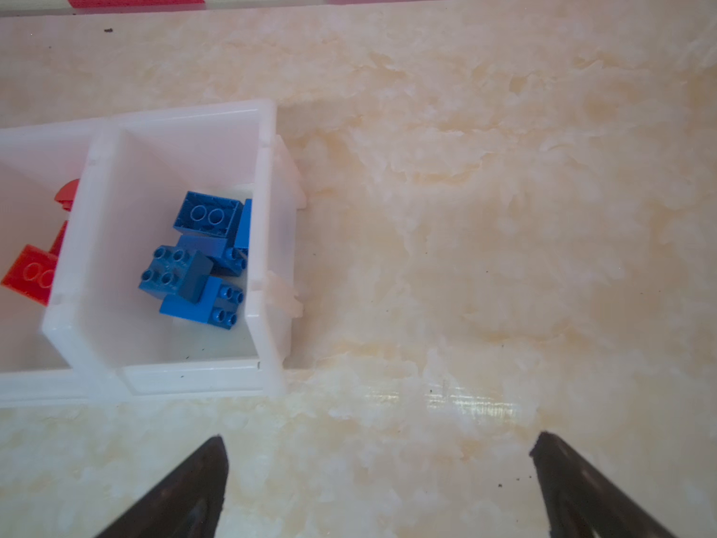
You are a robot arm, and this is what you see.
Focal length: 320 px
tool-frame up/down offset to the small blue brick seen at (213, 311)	down 4 cm
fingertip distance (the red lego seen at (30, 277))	29 cm
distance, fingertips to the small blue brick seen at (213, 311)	18 cm
